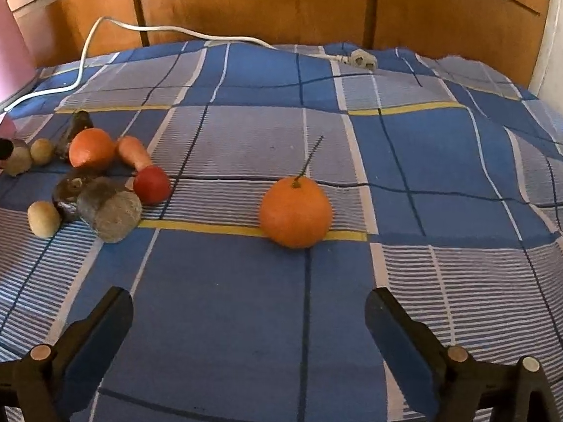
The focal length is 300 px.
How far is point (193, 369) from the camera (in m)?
0.121
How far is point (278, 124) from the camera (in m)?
0.265
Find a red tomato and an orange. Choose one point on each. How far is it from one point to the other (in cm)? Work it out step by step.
Red tomato: pixel (152, 188), depth ≈ 19.1 cm
Orange: pixel (92, 148), depth ≈ 20.8 cm
Difference in the image plane ≈ 6.5 cm
Depth difference = 20.8 − 19.1 = 1.7 cm
Total distance = √(difference in the image plane² + depth difference²) = √(6.5² + 1.7²) = 6.7 cm
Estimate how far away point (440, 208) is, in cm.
18.5
